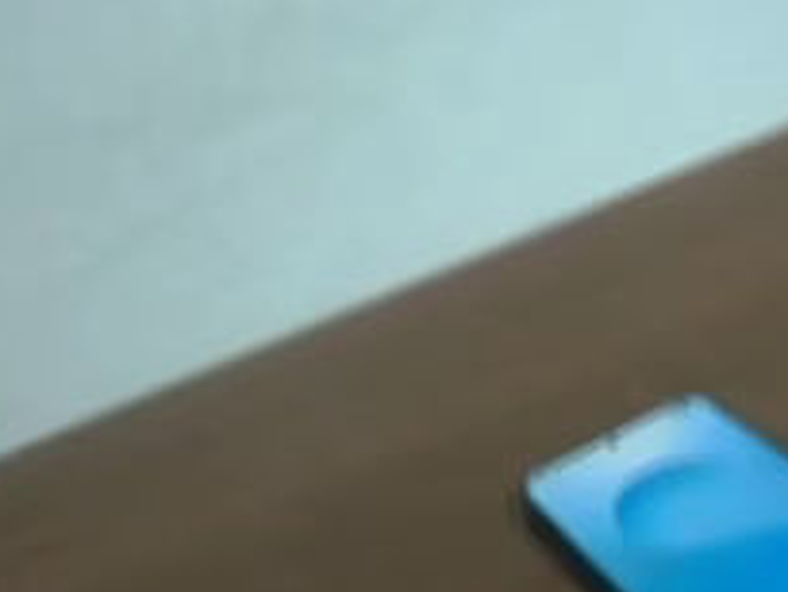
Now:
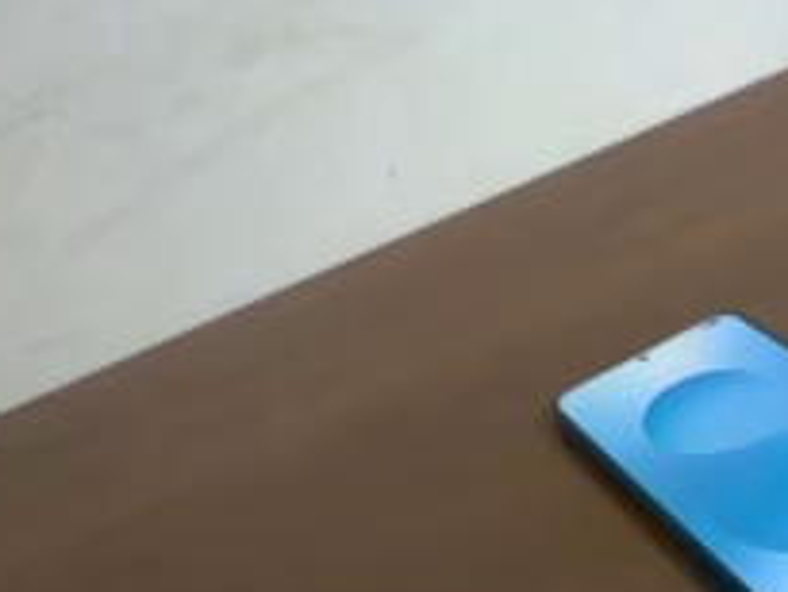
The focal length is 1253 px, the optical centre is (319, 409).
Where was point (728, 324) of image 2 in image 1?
[699, 407]
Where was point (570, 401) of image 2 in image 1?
[539, 483]
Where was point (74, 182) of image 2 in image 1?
[39, 239]
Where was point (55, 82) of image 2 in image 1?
[21, 138]
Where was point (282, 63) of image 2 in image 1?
[253, 122]
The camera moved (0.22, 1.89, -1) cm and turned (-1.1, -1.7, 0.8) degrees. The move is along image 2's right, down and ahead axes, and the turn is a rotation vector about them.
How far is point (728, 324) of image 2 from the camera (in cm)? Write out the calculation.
In image 1: (699, 407)
Lens distortion: small
Without the rotation = (699, 407) rotated by (1.1, 1.7, -0.8) degrees = (740, 377)
Parallax in y = 377 - 324 = 53 px
Pixels from centre = 377 - 409 = -32 px
Depth = (focal length * move down - pixels from centre * move ahead) / parallax = (1253 * 1.89 - (-32) * (-1)) / 53 = (2368.17 - 32) / 53 = 2336.17 / 53 = 44.1 cm
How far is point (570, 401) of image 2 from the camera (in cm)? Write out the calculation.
In image 1: (539, 483)
Lens distortion: small
Without the rotation = (539, 483) rotated by (1.1, 1.7, -0.8) degrees = (578, 456)
Parallax in y = 456 - 401 = 55 px
Pixels from centre = 456 - 409 = 47 px
Depth = (focal length * move down - pixels from centre * move ahead) / parallax = (1253 * 1.89 - 47 * (-1)) / 55 = (2368.17 - (-47)) / 55 = 2415.17 / 55 = 43.9 cm
